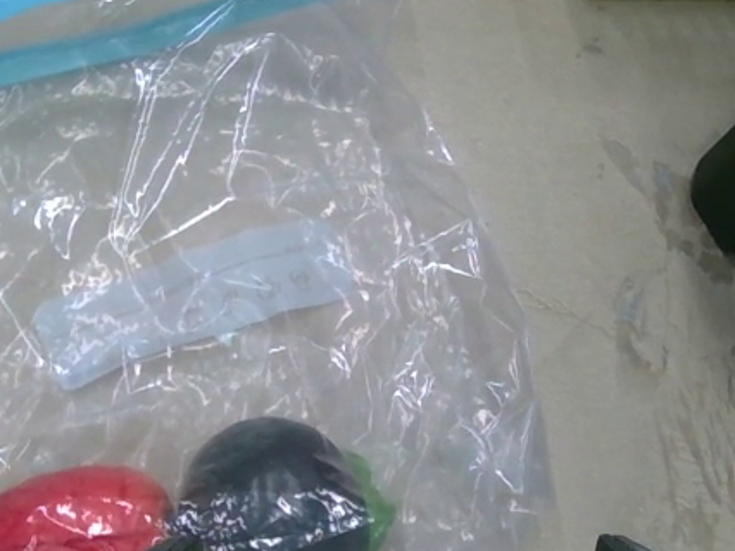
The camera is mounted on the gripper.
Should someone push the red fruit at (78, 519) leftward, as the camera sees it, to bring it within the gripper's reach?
no
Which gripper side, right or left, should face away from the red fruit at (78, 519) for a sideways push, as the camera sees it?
right
